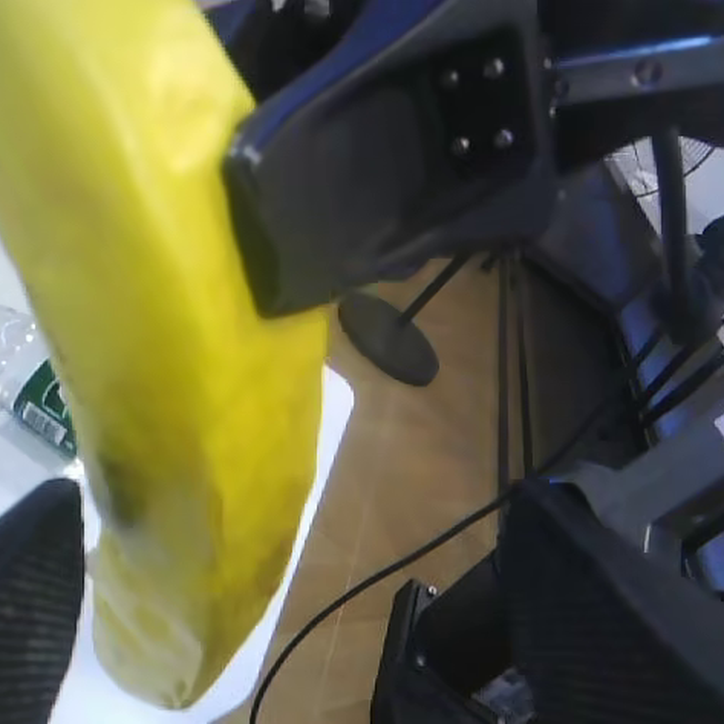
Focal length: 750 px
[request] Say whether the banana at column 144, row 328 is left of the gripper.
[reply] Yep.
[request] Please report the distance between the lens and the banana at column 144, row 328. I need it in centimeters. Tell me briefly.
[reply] Roughly 9.8 cm.
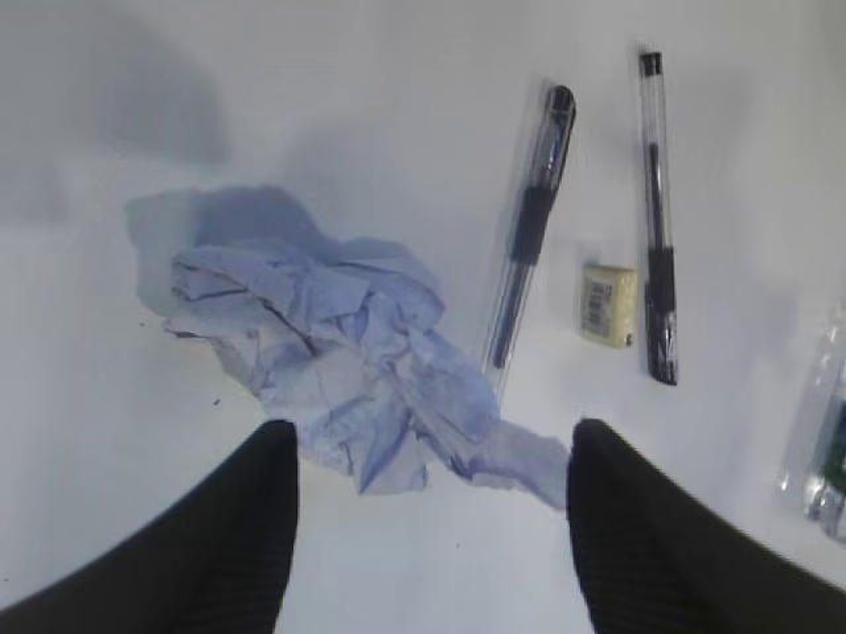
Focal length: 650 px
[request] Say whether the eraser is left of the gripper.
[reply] Nope.
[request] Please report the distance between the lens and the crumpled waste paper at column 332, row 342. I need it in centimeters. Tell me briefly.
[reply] Roughly 18.8 cm.
